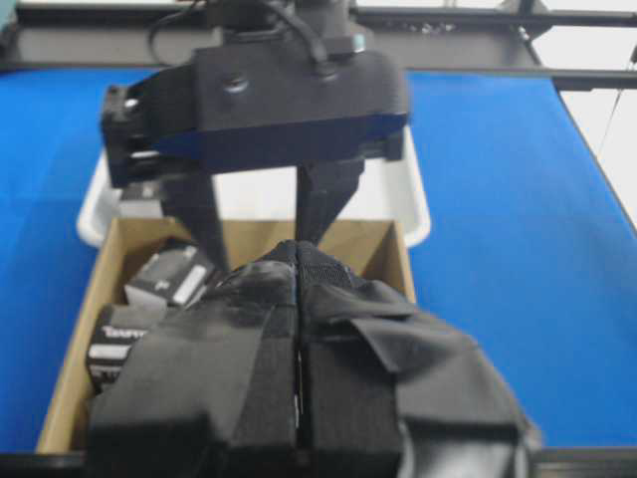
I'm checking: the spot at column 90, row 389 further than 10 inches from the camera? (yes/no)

Yes

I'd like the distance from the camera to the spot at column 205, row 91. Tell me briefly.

The camera is 10.2 inches from the spot at column 205, row 91.

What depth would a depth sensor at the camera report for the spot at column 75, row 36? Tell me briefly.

About 33.2 inches from the camera.

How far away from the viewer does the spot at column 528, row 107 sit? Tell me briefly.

It's 29.2 inches away.

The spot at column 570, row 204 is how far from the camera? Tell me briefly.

24.1 inches, roughly.

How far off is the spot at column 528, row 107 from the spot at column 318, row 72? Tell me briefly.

I'd say 21.6 inches.

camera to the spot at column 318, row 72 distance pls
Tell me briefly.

Close to 10.3 inches.

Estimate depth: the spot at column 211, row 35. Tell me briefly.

33.7 inches or so.

